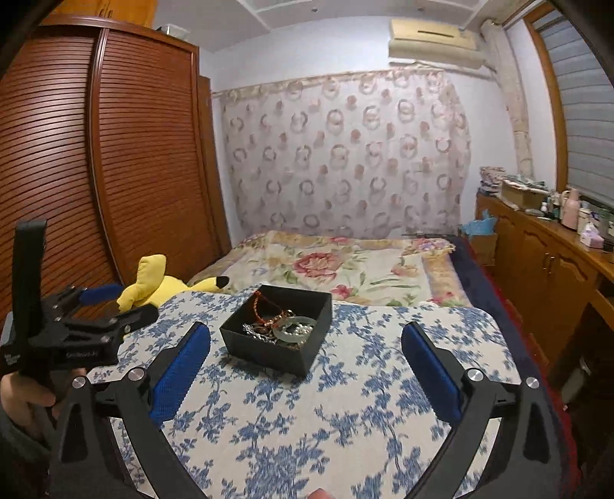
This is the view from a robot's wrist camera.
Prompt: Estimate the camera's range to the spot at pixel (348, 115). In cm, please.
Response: That's 175.4 centimetres.

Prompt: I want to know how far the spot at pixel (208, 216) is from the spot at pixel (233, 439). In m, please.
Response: It's about 1.351 metres.

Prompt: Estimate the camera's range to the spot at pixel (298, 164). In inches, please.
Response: It's roughly 80.2 inches from the lens.

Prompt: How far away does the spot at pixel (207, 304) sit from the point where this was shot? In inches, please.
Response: The camera is 18.5 inches from the spot at pixel (207, 304).

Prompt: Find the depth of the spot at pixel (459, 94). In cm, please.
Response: About 137.2 centimetres.

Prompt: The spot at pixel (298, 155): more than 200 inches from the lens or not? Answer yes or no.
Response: no

